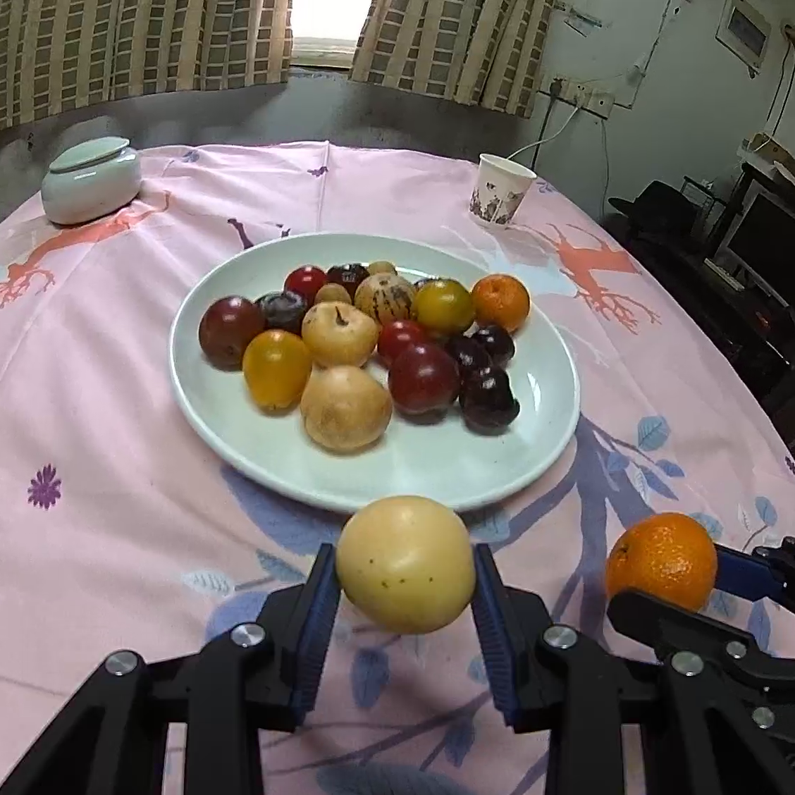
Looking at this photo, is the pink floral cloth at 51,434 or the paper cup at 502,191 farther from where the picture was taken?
paper cup
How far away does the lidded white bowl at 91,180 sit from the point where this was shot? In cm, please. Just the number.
32.6
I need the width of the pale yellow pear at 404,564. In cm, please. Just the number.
3.4
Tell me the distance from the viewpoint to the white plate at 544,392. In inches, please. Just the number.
10.8
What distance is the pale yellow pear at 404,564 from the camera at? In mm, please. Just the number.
98
